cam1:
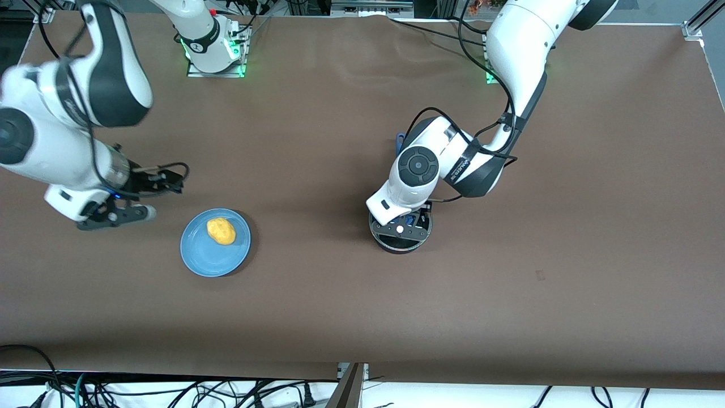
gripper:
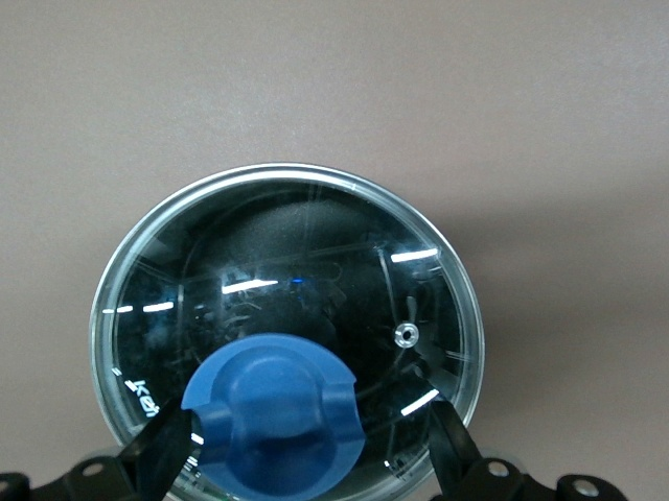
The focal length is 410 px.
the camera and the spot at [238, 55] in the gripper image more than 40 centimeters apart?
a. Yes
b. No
b
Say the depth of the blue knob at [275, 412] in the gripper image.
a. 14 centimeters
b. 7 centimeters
a
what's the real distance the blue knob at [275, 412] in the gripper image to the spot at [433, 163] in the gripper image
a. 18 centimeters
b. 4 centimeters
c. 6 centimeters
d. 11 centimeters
a
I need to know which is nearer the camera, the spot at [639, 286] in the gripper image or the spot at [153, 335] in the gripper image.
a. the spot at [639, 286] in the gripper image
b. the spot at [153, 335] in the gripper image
b
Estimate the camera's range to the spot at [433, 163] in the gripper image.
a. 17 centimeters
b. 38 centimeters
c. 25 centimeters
c
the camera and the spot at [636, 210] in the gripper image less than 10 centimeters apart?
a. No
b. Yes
a
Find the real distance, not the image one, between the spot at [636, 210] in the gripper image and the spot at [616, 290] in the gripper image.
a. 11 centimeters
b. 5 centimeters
b
